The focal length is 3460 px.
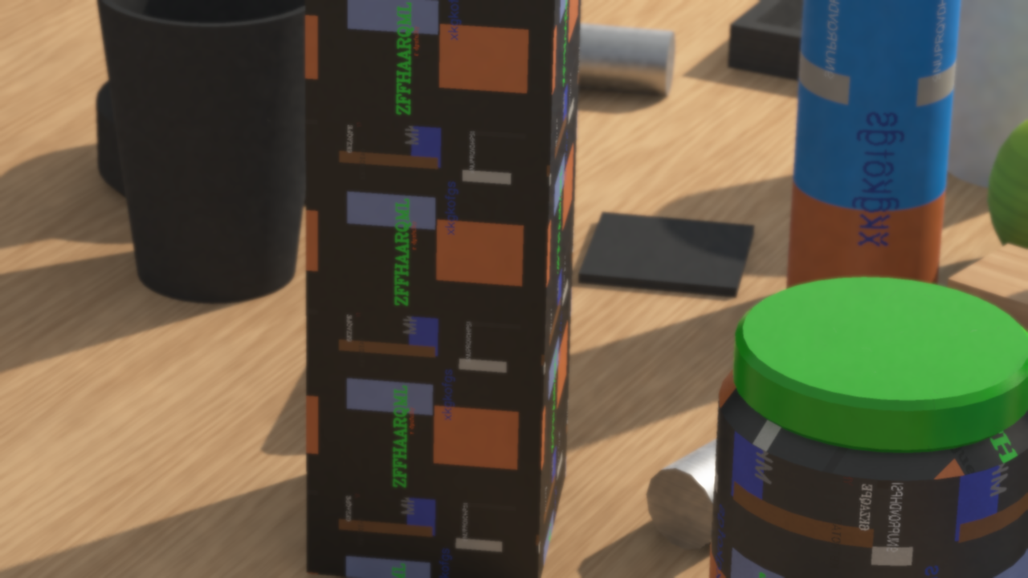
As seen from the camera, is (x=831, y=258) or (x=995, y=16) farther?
(x=995, y=16)

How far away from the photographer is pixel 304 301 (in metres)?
1.22

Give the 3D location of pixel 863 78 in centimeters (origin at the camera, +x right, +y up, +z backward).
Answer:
(11.8, 7.1, -116.6)

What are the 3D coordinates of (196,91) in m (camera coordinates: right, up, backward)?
(-0.108, 0.067, -1.177)

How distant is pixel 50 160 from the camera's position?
52.57 inches

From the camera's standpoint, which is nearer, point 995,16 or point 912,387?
point 912,387

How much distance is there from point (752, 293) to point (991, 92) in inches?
5.59

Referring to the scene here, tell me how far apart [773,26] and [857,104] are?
0.27m

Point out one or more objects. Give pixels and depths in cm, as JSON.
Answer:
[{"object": "tile", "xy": [667, 254], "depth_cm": 125.8}]

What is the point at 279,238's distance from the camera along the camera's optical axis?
4.001 feet

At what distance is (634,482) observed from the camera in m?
1.10

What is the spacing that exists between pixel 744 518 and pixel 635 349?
0.30 m

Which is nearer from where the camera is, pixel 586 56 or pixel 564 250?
pixel 564 250

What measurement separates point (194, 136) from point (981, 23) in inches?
12.21

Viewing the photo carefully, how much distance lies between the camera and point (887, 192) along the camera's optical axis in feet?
3.88

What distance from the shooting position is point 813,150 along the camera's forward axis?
1.19 m

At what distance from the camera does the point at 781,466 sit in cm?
88.5

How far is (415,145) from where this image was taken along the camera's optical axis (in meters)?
0.98
